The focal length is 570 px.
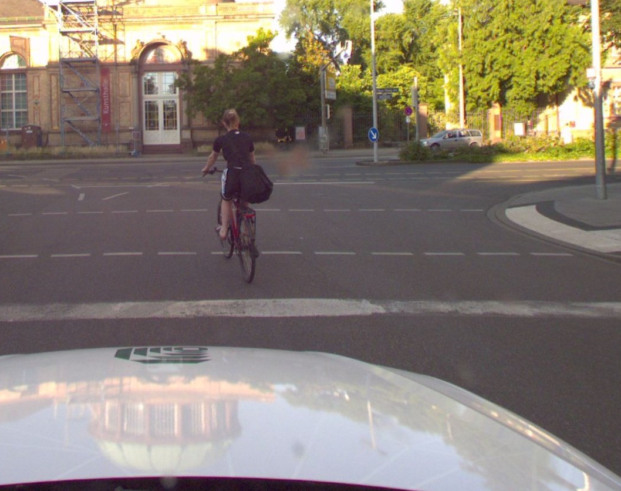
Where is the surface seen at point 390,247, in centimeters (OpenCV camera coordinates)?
(95, -1, 835)

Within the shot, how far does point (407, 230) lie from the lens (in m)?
9.90

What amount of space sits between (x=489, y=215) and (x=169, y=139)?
31.0 m

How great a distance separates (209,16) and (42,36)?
487 inches

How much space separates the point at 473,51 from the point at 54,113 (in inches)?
1201

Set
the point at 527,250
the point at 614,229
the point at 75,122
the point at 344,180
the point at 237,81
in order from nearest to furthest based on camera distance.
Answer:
the point at 527,250
the point at 614,229
the point at 344,180
the point at 237,81
the point at 75,122

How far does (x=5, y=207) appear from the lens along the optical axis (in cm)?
1160

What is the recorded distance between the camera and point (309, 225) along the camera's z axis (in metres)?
9.83

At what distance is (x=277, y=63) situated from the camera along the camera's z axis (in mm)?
34797

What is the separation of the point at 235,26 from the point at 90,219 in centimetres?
3261

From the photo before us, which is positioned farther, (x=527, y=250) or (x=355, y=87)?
(x=355, y=87)

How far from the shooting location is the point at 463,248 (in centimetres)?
844

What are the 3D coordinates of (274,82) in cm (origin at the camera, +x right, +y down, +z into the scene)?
(-229, -998, 3560)

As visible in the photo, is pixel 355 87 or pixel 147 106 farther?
pixel 355 87

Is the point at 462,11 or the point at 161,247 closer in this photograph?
the point at 161,247

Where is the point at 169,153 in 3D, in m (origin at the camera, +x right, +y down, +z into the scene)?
(-9.76, -5.99, 38.30)

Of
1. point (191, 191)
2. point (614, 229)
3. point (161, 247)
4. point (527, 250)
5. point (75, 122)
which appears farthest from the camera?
point (75, 122)

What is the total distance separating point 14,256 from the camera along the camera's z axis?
6668 mm

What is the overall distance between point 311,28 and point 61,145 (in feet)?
165

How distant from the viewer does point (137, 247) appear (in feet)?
24.4

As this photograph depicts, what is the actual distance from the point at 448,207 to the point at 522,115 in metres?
37.6

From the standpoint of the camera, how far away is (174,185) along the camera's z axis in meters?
16.4

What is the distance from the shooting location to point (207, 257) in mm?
7075
